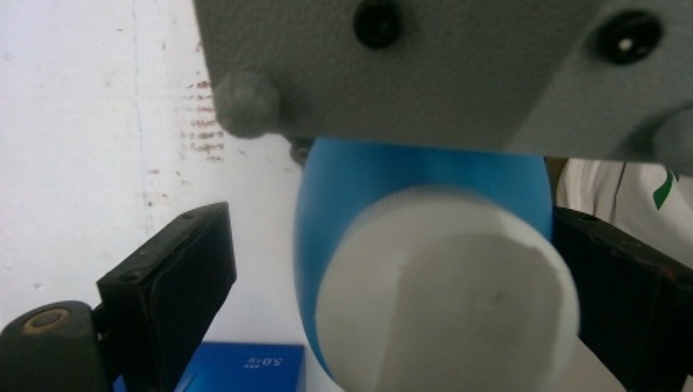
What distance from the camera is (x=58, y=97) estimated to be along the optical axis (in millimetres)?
318

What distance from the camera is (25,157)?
32.9cm

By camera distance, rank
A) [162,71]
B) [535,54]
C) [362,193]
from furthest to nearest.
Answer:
[162,71]
[362,193]
[535,54]

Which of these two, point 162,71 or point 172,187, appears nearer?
point 162,71

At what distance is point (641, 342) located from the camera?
7.2 cm

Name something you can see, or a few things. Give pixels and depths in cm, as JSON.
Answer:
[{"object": "white cap", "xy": [445, 294], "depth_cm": 5.9}]

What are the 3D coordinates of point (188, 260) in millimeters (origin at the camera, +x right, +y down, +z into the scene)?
(-34, 14, 76)

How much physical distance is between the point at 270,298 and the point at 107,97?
0.788 feet

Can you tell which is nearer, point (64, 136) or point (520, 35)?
point (520, 35)

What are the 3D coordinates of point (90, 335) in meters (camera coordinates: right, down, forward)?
(-0.039, 0.021, 0.054)

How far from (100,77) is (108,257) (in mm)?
171

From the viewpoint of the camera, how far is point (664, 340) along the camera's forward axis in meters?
0.069

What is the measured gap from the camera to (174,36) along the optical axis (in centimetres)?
30.7

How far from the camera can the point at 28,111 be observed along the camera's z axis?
1.052 ft

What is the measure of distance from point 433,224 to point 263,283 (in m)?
0.319

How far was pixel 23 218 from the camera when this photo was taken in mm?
341

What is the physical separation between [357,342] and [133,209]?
13.53 inches

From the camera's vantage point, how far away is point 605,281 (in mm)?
80
